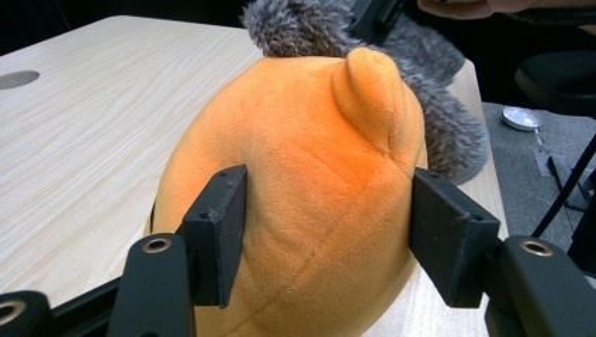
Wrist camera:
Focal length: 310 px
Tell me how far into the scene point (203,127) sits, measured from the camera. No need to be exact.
11 centimeters

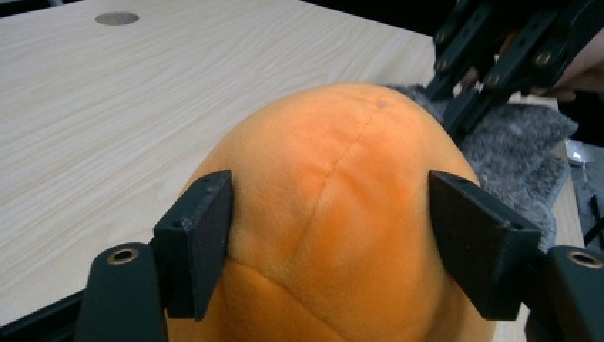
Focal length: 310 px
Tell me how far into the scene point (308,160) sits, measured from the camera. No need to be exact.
9 centimeters

